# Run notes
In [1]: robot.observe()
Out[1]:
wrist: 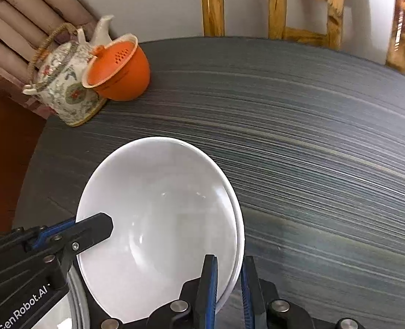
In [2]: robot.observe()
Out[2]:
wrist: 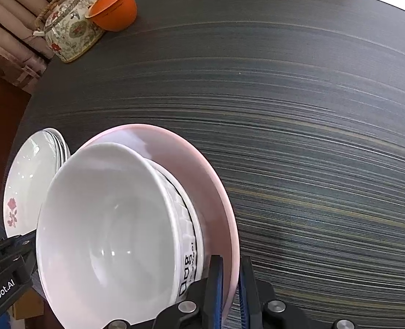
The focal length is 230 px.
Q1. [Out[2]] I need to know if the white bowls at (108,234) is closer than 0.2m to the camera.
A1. Yes

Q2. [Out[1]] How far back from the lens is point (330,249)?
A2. 0.158m

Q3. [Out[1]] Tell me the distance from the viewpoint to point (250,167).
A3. 0.209m

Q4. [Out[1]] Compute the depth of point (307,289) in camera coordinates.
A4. 0.152m

